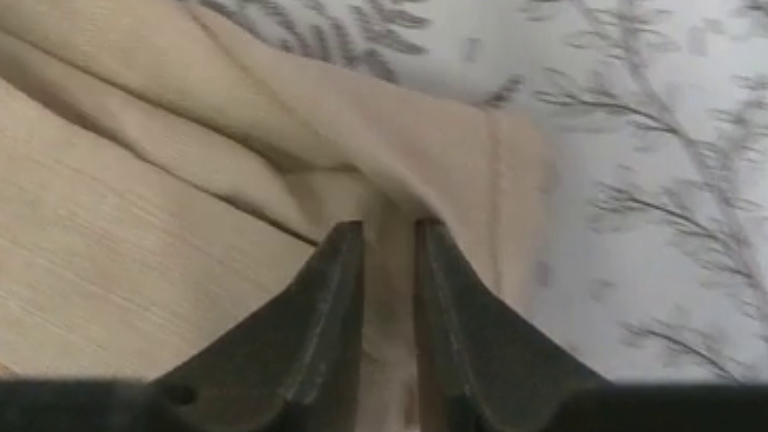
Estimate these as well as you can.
**Question:** Estimate depth: the cloth near (49, 147).
**Answer:** 17.2 cm

**Question:** Need the left-right offset of the cloth near (49, 147) wrt the fingertips.
**Answer:** 7.1 cm left

